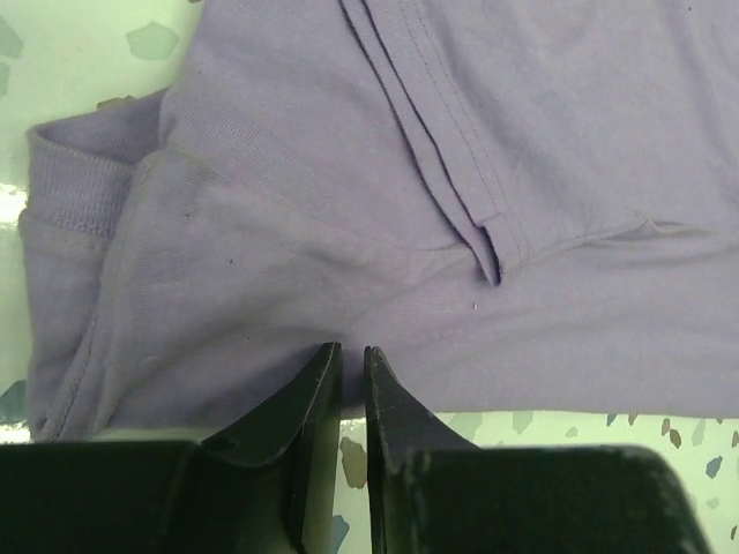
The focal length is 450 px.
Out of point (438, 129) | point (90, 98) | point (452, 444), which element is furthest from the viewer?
point (438, 129)

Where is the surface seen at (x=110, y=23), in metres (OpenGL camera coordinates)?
(-0.075, 0.072, -0.125)

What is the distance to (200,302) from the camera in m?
0.133

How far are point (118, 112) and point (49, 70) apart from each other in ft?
0.061

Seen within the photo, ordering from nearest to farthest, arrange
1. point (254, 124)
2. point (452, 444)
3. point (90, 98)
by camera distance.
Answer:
1. point (452, 444)
2. point (90, 98)
3. point (254, 124)

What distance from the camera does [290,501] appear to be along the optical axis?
0.063m

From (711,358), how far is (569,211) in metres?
0.153

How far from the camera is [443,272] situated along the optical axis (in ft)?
0.585

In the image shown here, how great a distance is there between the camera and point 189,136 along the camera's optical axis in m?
0.134

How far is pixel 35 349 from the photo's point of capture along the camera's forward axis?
11.4cm

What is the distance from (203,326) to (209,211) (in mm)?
35

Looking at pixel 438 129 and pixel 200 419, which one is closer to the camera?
pixel 200 419

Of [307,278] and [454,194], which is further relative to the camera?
[454,194]

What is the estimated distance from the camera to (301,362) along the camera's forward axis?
0.155m

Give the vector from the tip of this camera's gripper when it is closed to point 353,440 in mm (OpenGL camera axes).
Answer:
(0, -31, -9)

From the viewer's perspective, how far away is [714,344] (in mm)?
266

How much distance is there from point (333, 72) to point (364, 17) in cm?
2.5

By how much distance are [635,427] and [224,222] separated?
9.02 inches

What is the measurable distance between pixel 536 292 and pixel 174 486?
188mm

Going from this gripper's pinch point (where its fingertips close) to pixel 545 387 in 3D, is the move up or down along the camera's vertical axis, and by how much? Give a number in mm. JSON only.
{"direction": "down", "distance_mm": 24}

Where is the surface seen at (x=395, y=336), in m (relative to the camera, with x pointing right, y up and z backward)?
(0.007, -0.021, -0.170)

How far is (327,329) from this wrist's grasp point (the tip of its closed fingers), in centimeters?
1.5

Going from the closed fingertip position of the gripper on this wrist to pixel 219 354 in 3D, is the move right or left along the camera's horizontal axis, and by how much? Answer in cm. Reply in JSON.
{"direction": "left", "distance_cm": 4.1}

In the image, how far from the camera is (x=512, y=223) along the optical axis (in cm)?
18.9

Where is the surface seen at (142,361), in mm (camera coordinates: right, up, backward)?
(-65, -23, -124)

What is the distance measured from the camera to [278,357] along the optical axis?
5.92 inches

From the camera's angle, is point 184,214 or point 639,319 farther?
point 639,319
